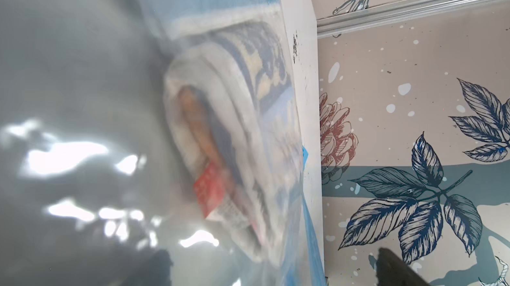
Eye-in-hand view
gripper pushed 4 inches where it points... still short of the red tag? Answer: no
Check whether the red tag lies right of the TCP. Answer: no
